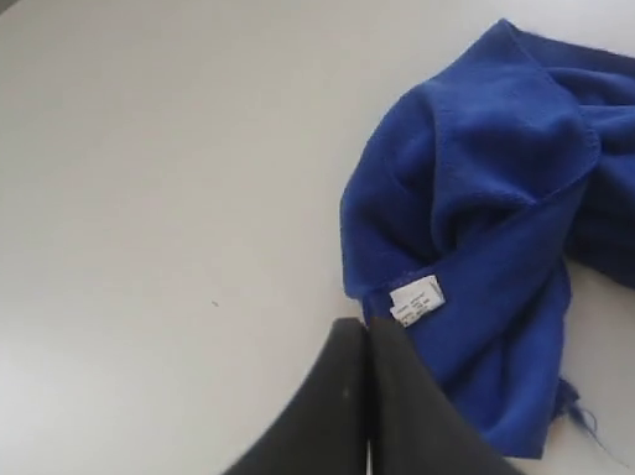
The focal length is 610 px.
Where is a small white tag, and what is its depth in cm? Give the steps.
Location: (416, 298)
Opposite edges: (391, 312), (440, 288)
Size in the image = √((440 - 391)² + (312 - 288)²) = 55 px
Physical size ≈ 2.9 cm
Distance from the camera = focal length · physical size / size in the image = 610 · 2.9 / 55 = 32.2 cm
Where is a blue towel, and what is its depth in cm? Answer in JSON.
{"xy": [542, 150], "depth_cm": 32.5}
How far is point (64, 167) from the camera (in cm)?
46.8
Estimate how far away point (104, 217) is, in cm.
44.0
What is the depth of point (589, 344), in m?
0.332
